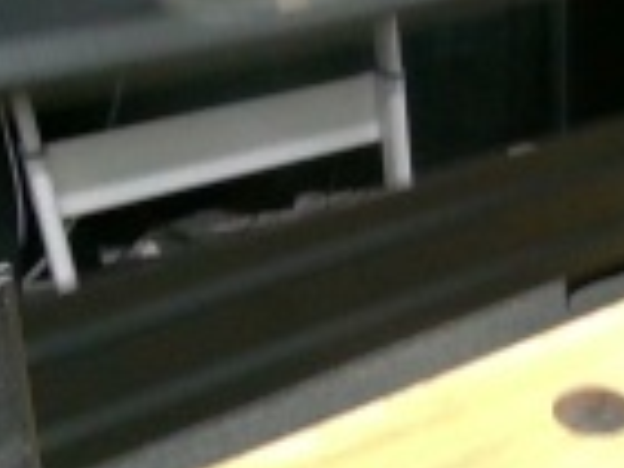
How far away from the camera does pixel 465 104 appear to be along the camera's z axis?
6.705 ft

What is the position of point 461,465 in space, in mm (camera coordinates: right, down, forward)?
(70, 107, 442)

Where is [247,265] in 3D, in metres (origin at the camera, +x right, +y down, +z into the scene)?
(-0.014, 0.007, 0.229)

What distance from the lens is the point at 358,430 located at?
0.48 metres

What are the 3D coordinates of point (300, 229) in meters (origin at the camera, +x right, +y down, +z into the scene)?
(-0.002, -0.001, 0.236)

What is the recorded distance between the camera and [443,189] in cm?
25.5

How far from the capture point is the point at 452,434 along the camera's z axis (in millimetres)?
462

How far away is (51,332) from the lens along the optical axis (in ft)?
0.69

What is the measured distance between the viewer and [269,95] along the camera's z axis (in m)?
1.75

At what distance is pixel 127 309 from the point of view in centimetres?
21.7

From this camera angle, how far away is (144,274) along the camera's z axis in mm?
219

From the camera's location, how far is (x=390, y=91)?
1675 millimetres
